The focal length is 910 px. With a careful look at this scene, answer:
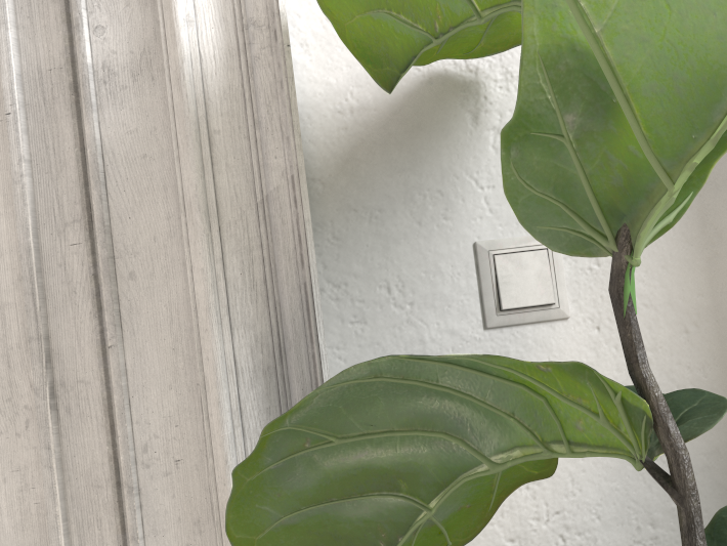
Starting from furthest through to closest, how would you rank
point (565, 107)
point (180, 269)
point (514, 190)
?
point (180, 269), point (514, 190), point (565, 107)

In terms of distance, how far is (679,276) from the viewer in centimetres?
84

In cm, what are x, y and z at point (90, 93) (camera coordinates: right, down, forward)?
(-25, -16, 85)

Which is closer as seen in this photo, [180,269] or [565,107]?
[565,107]

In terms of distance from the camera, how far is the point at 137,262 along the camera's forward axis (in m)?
0.83

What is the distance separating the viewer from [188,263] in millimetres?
804

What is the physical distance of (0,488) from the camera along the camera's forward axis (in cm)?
90

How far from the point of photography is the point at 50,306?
884mm

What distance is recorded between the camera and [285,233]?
784 millimetres

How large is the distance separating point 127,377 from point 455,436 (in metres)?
0.38

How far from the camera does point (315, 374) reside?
0.77 meters

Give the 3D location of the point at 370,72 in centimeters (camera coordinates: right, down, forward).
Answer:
(1, -17, 77)

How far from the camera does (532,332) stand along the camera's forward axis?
826 mm

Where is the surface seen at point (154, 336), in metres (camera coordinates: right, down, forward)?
(-0.19, 0.06, 0.83)

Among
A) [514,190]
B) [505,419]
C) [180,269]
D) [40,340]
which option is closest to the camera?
[514,190]

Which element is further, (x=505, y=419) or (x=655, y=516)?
(x=655, y=516)

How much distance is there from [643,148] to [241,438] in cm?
48

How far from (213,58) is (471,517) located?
0.45 meters

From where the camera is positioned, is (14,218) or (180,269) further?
(14,218)

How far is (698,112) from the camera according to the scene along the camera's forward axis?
15.6 inches

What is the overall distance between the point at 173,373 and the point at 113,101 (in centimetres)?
25

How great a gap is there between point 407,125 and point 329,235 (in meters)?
0.12

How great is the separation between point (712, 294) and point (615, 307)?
1.42 feet
